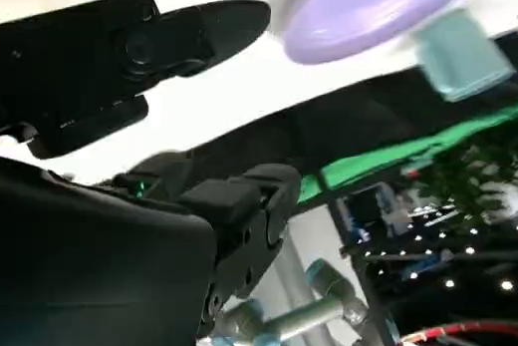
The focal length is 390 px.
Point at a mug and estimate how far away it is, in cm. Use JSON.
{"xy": [462, 57], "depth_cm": 46.5}
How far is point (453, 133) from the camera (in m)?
1.00
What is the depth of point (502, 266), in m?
4.35
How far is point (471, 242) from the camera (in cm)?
453.0
